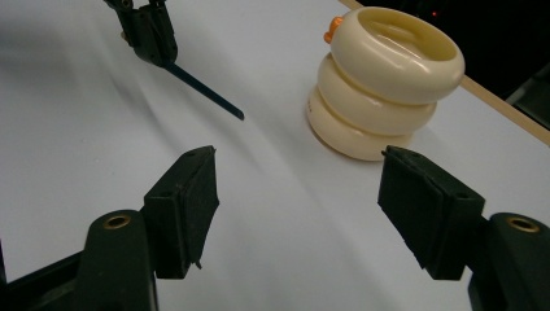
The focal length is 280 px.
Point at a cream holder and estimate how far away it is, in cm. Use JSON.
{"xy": [392, 66], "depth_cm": 18.7}
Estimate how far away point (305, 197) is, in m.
0.218
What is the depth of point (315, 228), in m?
0.203
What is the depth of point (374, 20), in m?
0.243
